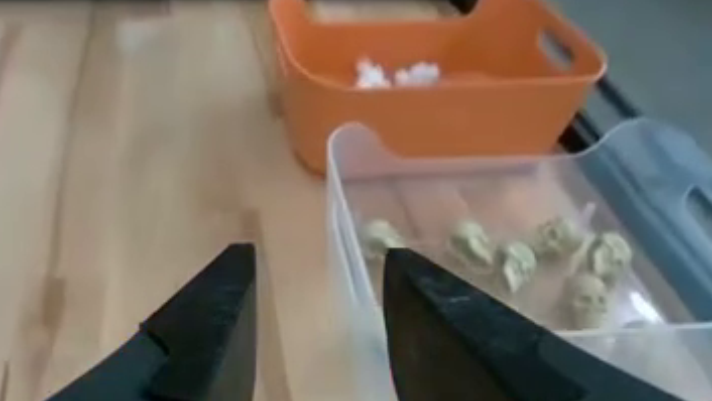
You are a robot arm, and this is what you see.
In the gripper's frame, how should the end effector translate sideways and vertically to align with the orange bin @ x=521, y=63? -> It's 17.5 centimeters to the right and 3.9 centimeters down in the gripper's frame.
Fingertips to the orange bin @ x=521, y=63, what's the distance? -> The gap is 43.2 centimeters.
